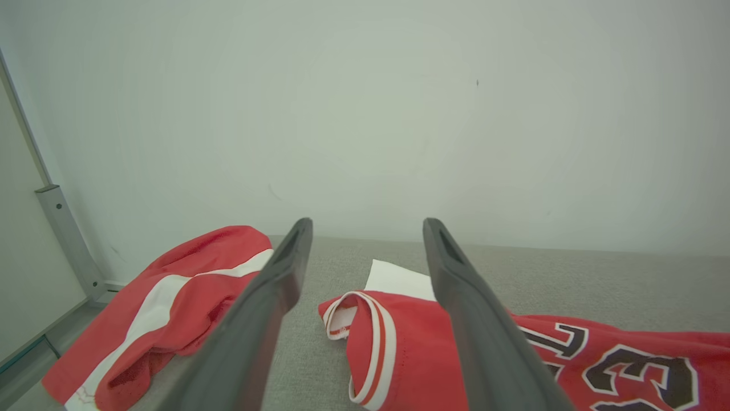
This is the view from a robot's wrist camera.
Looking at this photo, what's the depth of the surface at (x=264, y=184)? 21.9 inches
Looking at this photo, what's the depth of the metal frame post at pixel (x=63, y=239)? 22.9 inches
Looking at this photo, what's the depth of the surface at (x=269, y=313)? 2.7 inches
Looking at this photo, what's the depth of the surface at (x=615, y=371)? 6.7 inches
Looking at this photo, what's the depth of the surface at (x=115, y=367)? 7.6 inches
